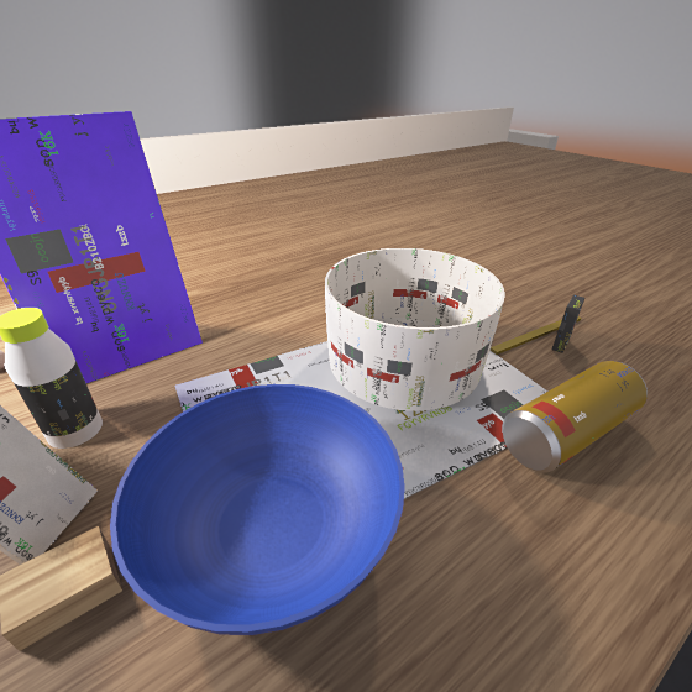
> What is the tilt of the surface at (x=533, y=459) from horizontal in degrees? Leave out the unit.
90
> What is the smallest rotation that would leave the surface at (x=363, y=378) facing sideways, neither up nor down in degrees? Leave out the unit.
3
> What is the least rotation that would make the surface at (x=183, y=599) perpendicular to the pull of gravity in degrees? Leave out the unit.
52
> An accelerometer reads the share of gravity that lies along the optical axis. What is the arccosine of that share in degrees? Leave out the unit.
55
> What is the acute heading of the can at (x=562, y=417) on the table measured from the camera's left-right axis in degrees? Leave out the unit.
33
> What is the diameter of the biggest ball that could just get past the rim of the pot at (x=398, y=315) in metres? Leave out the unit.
0.170
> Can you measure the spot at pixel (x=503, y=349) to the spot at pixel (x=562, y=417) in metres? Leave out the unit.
0.165
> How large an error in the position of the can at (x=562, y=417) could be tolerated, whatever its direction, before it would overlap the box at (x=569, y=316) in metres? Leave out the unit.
0.071
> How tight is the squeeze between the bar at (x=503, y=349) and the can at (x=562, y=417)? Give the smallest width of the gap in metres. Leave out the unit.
0.091
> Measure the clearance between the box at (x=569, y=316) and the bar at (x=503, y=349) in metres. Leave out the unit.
0.010
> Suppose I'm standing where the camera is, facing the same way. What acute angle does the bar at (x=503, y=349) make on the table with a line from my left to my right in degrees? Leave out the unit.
30
